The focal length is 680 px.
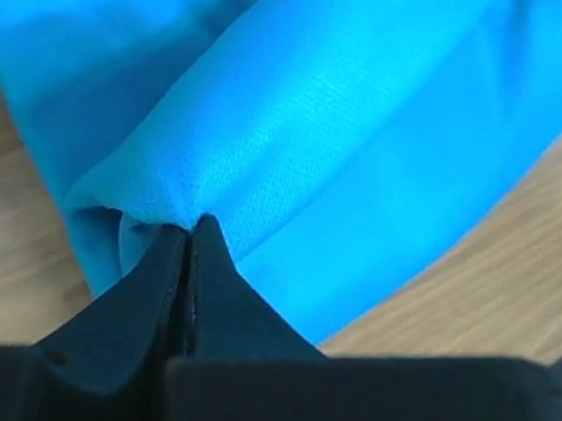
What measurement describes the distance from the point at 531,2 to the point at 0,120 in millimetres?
206

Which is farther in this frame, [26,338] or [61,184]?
[26,338]

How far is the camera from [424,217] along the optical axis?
0.273 meters

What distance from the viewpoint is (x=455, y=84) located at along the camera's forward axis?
0.265 metres

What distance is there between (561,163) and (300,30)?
222 millimetres

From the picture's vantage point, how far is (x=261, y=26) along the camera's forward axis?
0.195 m

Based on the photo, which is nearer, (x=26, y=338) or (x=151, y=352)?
(x=151, y=352)

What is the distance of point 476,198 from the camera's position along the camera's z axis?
0.287 metres

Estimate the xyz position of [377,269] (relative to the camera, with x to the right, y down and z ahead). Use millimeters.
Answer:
(36, 22, 266)

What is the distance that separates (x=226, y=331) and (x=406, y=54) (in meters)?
0.164

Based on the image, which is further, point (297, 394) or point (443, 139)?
point (443, 139)

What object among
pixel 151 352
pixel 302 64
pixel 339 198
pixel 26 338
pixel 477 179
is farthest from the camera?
pixel 477 179

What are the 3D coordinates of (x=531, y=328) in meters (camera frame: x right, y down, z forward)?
(0.142, 0.066, 0.408)

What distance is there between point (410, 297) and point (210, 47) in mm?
172

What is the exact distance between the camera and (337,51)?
204 mm

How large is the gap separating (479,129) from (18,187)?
0.179 meters

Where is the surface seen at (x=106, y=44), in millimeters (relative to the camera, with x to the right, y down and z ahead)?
(-52, -49, 195)

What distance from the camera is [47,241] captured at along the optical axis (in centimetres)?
21.2

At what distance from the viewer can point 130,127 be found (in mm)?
204

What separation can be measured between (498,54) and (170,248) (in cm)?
19.9

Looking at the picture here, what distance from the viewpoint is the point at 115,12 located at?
194mm

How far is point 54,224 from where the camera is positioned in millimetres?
211

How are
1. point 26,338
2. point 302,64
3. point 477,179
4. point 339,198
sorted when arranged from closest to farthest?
1. point 302,64
2. point 26,338
3. point 339,198
4. point 477,179
